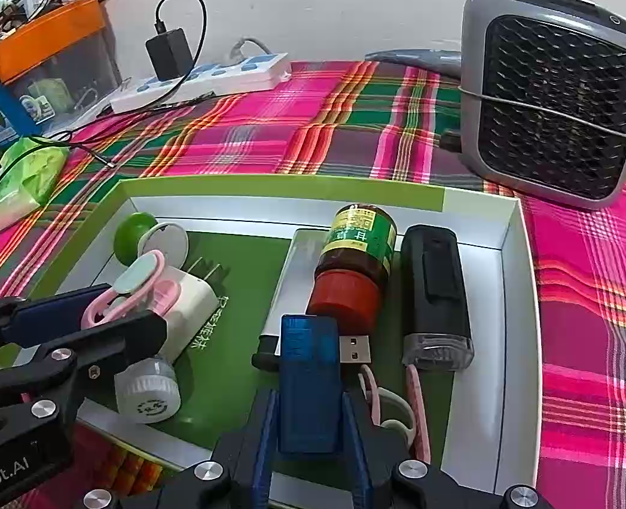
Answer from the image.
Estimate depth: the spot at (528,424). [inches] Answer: 3.6
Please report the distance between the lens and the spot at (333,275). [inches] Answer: 5.6
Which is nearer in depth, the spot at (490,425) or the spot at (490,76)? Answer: spot at (490,425)
